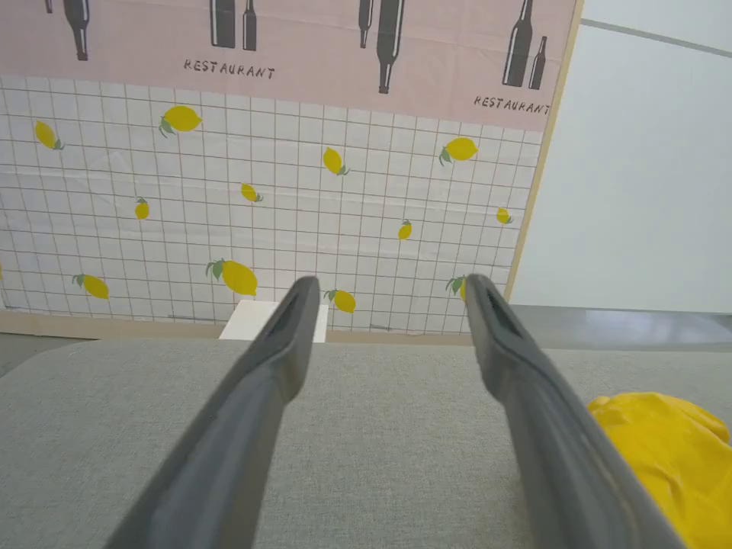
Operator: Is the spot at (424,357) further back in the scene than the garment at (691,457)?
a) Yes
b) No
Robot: a)
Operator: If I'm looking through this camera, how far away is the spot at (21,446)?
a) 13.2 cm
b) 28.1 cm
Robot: b)
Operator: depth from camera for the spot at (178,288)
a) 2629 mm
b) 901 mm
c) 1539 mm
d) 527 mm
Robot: b)
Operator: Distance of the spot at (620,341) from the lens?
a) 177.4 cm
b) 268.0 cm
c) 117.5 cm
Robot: c)
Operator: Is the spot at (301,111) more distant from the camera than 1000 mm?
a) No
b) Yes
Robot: a)
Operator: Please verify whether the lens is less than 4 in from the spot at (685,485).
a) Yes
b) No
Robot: b)
